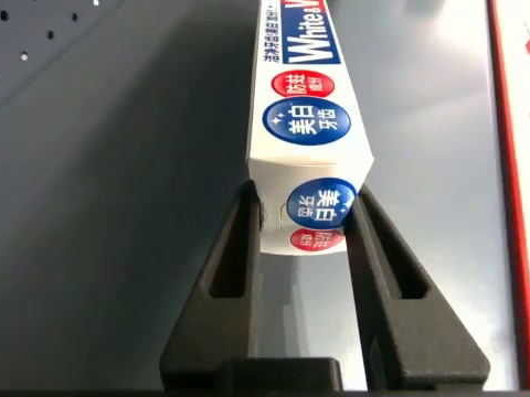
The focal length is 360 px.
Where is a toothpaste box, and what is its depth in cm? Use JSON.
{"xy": [310, 158], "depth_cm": 9.8}
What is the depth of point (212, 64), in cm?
25.7
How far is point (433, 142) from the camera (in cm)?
21.6
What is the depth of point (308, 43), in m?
0.143
